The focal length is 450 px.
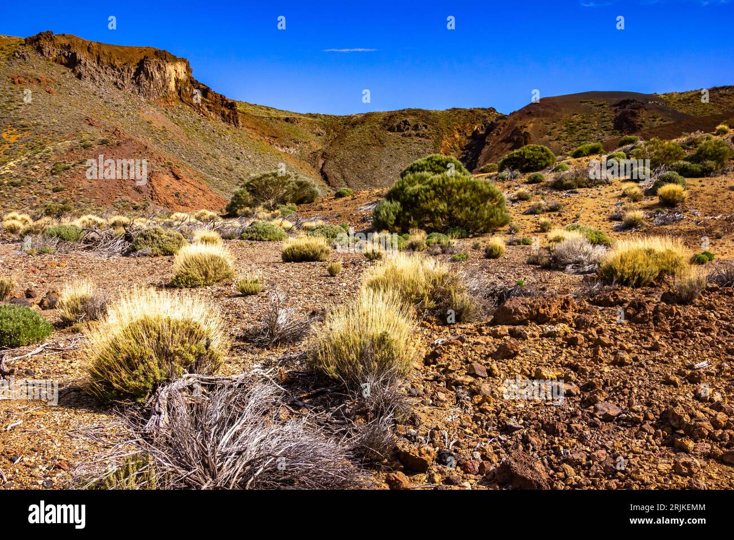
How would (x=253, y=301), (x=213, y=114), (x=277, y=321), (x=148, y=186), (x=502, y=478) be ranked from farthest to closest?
(x=213, y=114) > (x=148, y=186) > (x=253, y=301) > (x=277, y=321) > (x=502, y=478)

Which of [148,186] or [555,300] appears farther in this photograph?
[148,186]

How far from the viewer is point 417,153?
61406mm

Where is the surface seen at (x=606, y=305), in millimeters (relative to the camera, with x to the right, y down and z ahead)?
(2877, 424, 5398)

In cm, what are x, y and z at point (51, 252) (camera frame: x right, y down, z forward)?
(-756, -41, 1076)

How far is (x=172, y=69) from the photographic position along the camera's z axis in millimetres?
48656

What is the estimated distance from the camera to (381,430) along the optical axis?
2936 millimetres

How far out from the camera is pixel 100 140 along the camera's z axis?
32.2 m

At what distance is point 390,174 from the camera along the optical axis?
183 ft

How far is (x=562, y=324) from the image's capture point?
4.85m

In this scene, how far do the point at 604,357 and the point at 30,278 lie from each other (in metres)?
9.40

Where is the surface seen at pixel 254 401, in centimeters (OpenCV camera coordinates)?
(-79, 92, 315)

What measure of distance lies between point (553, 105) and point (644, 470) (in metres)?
60.0

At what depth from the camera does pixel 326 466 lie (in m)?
2.58

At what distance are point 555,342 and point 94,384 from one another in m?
4.04

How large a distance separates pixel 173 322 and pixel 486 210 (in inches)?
472

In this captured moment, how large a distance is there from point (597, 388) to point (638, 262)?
338 cm

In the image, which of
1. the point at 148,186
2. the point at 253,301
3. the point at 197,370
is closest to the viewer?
the point at 197,370

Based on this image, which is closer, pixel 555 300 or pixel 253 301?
pixel 555 300

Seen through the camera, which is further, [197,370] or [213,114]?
[213,114]

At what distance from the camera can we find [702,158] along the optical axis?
17500 millimetres
